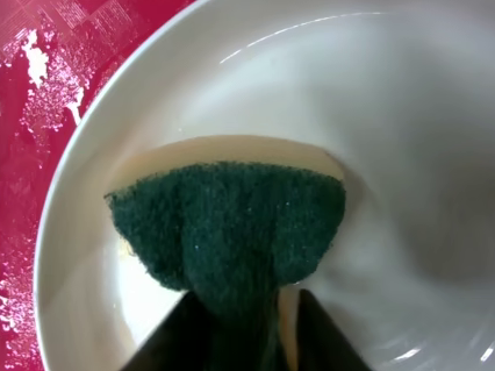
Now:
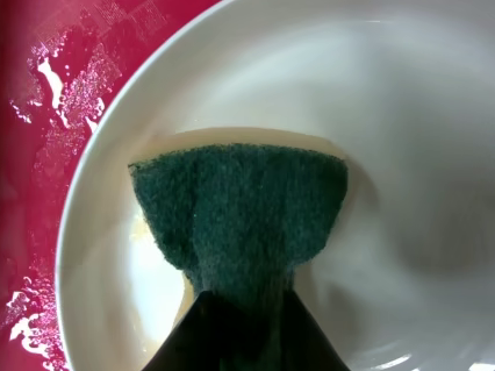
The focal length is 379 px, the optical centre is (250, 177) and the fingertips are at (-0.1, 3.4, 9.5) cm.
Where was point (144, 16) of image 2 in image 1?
[109, 17]
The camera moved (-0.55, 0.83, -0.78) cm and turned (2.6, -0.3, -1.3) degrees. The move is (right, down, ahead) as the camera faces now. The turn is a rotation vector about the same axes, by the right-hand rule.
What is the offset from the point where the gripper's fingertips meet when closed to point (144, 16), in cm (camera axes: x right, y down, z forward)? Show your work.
Match in image 1: (109, 17)
Lens distortion: small
Without the rotation = (109, 17) rotated by (-2.6, 0.3, 1.3) degrees = (117, 34)
Parallax in x = 117 - 144 = -27 px
Pixels from centre = 117 - 250 = -133 px
Depth = (focal length × move right - pixels from centre × move ahead) / parallax = (379 × (-0.55) - (-133) × (-0.78)) / (-27) = (-208.45 - 103.74) / (-27) = -312.19 / (-27) = 11.6 cm
Right of the camera = (x - centre x) × depth / focal length = (144 - 250) × 11.6 / 379 = -3.2 cm
Down from the camera = (y - centre y) × depth / focal length = (16 - 177) × 11.6 / 379 = -4.9 cm
Offset = (right, down, depth) - fingertips = (-3.2, -4.9, 11.6) - (-0.1, 3.4, 9.5) = (-3.1, -8.3, 2.1) cm
Would closing now pinch that exact spot? no
